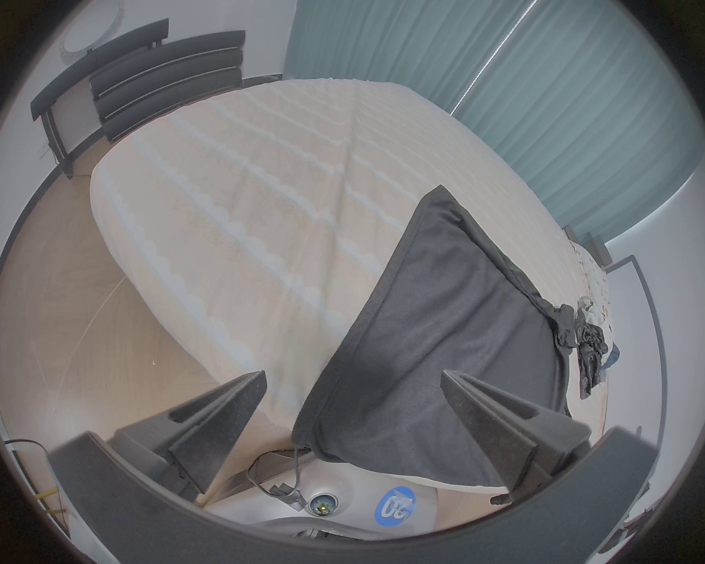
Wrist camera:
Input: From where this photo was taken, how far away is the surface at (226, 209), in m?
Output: About 0.170 metres from the camera.
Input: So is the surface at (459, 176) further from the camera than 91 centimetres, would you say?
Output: Nope.
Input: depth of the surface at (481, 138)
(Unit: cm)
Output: About 103.1 centimetres from the camera.
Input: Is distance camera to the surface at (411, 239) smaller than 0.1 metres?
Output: Nope.
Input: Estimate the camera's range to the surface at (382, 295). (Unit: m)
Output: Somewhere near 0.191 metres.
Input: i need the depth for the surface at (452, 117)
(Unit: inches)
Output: Roughly 31.9 inches from the viewpoint.
